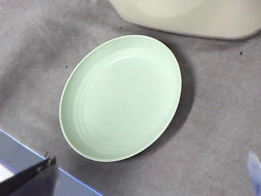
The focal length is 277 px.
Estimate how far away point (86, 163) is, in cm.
41.0
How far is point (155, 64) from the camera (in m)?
0.415
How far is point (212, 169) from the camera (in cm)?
33.7
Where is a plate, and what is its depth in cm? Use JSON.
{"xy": [121, 95], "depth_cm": 42.4}
